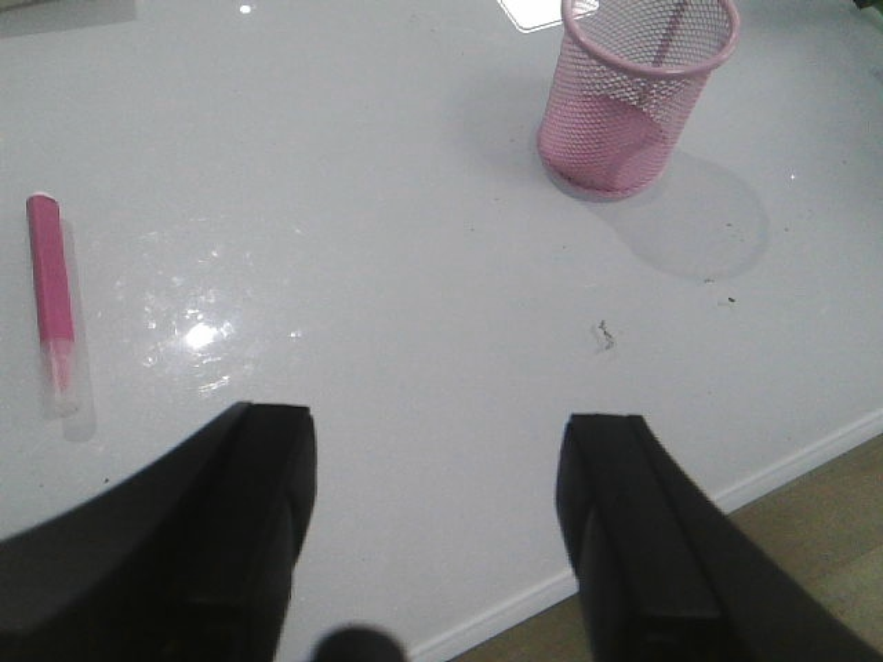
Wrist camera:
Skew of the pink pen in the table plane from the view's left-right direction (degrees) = 70
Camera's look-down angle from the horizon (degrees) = 63
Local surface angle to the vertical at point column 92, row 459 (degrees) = 90
